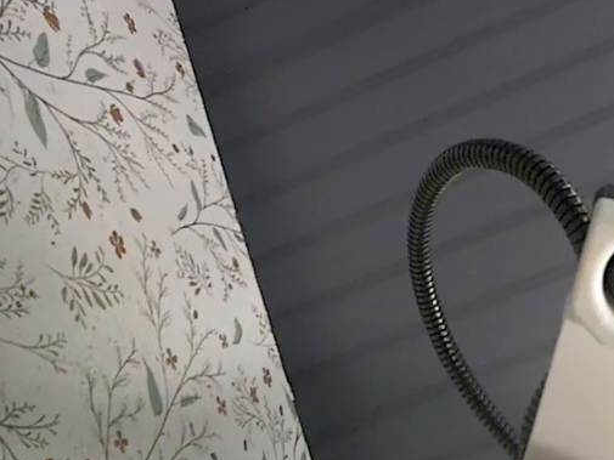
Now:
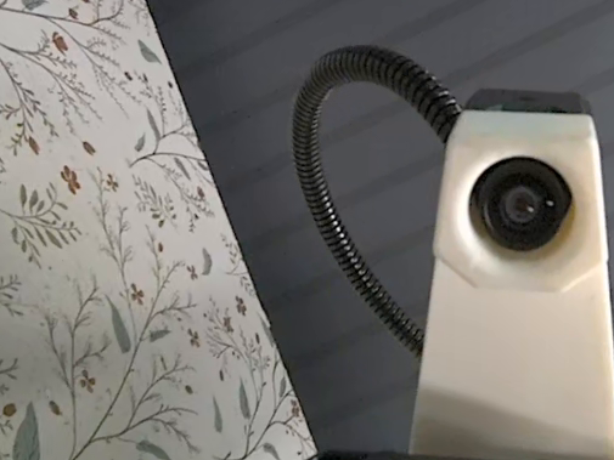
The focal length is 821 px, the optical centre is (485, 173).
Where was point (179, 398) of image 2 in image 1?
out of view
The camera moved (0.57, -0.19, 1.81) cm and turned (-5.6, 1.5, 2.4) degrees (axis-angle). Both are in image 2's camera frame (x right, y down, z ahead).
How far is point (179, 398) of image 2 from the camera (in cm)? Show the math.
In image 1: out of view, so can't triangulate
Estimated depth ≈ 52.9 cm
